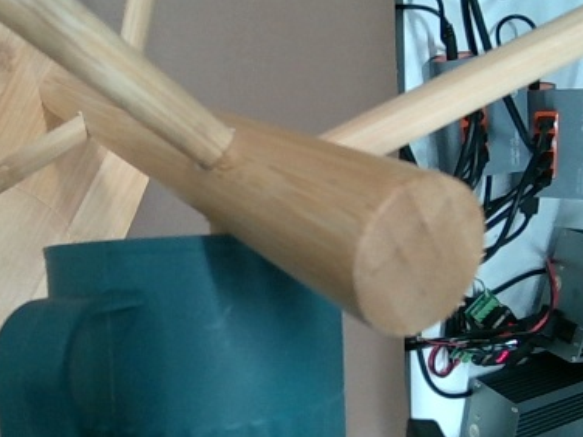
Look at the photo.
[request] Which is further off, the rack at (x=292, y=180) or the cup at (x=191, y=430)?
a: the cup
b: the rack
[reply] a
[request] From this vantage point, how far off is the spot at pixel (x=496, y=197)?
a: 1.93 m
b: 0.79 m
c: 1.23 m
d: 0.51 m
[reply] d
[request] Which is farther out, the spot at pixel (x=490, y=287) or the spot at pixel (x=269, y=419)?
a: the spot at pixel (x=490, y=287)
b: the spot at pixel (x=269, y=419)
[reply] a
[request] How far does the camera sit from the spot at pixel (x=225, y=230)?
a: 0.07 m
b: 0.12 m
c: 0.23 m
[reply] b
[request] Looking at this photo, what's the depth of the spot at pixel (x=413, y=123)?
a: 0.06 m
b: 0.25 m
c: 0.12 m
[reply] c
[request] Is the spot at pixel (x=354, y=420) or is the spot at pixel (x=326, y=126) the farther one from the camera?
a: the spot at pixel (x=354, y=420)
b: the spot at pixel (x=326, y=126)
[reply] a
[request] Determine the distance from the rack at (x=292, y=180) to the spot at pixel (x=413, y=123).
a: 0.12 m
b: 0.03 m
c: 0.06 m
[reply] b
